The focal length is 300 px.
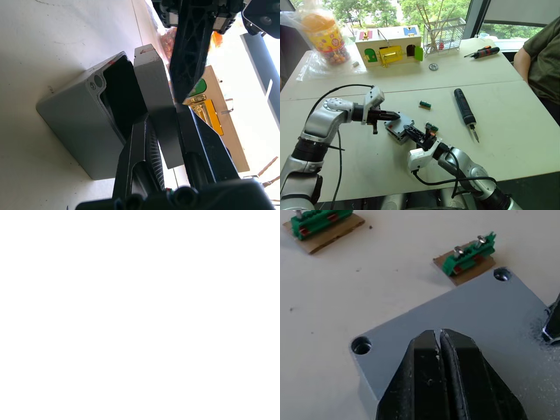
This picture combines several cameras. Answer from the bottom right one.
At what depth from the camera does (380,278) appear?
19.6cm

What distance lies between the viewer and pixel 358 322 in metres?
0.175

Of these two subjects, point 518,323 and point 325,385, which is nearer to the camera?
point 518,323

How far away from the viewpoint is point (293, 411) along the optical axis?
0.460 ft

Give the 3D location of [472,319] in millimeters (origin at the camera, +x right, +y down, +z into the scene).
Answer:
(21, 2, 121)

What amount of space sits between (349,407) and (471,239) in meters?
0.158

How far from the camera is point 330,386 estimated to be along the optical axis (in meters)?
0.150

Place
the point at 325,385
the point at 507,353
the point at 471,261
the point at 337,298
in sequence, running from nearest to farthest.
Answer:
the point at 507,353 → the point at 325,385 → the point at 337,298 → the point at 471,261

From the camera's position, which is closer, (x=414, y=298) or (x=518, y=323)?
(x=518, y=323)

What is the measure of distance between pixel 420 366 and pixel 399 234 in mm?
165

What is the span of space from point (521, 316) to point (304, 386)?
0.108 meters

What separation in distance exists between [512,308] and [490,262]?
0.362 feet

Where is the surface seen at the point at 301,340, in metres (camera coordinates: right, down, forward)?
(-0.065, 0.014, 0.160)

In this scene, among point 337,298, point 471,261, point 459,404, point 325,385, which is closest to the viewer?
point 459,404

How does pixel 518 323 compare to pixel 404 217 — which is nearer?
pixel 518 323

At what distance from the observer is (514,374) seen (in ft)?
0.352

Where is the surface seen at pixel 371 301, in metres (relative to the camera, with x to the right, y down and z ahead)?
(-0.030, -0.008, 0.185)

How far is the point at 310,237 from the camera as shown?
0.196 metres

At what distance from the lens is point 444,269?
210 mm

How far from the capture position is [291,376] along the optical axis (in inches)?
5.84

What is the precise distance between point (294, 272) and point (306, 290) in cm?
1.5

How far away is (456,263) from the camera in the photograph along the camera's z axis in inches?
7.99

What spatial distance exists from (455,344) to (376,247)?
0.144 metres
